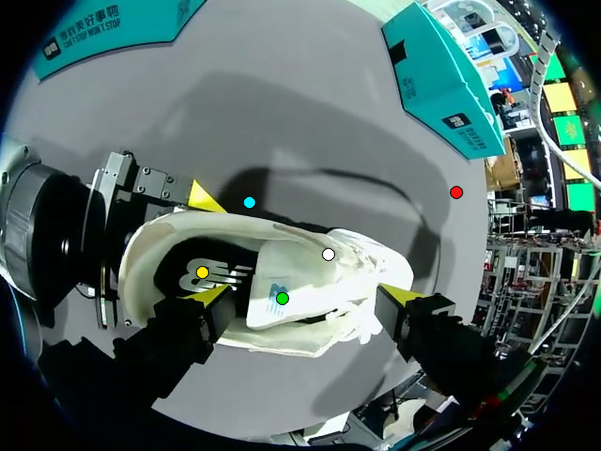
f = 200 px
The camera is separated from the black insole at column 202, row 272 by 0.135 meters.
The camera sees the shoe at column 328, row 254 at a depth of 0.136 meters.
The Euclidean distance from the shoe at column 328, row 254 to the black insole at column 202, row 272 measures 0.097 meters.
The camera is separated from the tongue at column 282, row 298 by 0.120 meters.
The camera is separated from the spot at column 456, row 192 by 0.386 meters.
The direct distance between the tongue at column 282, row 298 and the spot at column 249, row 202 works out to 0.107 meters.
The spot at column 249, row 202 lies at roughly 0.194 meters from the camera.
